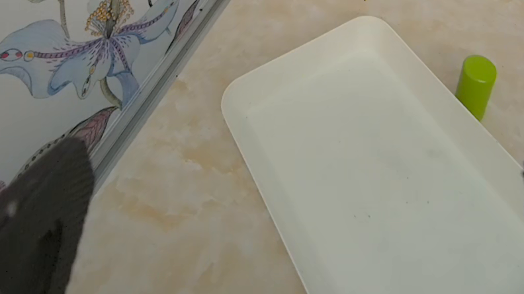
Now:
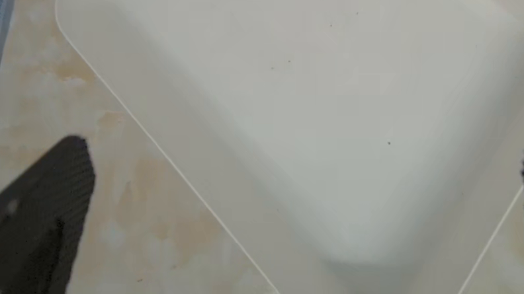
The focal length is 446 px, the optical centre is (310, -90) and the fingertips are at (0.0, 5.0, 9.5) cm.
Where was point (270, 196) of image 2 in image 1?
out of view
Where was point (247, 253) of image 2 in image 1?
out of view
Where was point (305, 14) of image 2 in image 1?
[387, 188]
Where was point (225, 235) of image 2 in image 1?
out of view
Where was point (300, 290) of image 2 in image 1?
out of view
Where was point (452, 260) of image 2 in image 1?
out of view
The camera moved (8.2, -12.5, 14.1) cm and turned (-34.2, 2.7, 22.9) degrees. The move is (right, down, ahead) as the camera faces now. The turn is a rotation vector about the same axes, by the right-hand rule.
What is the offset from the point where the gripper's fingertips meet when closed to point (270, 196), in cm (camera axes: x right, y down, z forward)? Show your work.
Same point in image 1: out of view, so can't triangulate
Depth ≈ 26.2 cm
Right of the camera ≈ -2.4 cm
Down from the camera ≈ 15.8 cm
From the fingertips = (right, down, depth) - fingertips = (-2.4, 15.8, 26.2) - (0.0, 5.0, 9.5) = (-2.4, 10.8, 16.7) cm
Between the fingers? no
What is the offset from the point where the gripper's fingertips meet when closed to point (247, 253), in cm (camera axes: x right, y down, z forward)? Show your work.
Same point in image 1: out of view, so can't triangulate
Depth ≈ 23.4 cm
Right of the camera ≈ -3.3 cm
Down from the camera ≈ 16.9 cm
From the fingertips = (right, down, depth) - fingertips = (-3.3, 16.9, 23.4) - (0.0, 5.0, 9.5) = (-3.3, 11.9, 13.9) cm
Between the fingers? no
